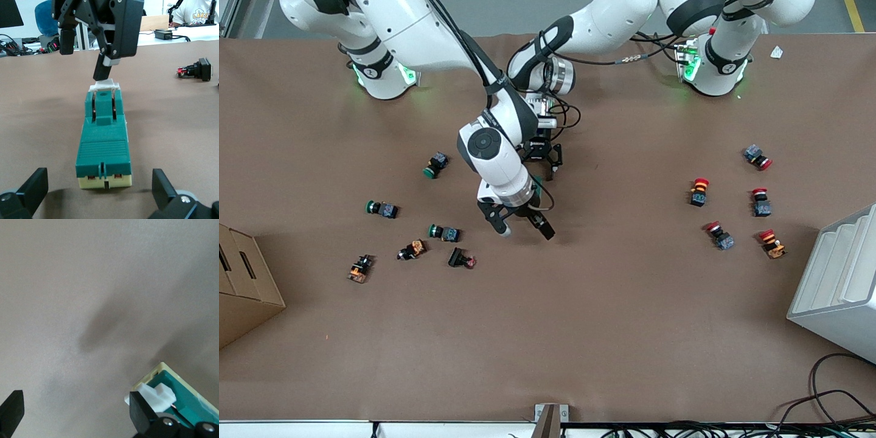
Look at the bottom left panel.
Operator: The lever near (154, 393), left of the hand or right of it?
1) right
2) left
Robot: 1) right
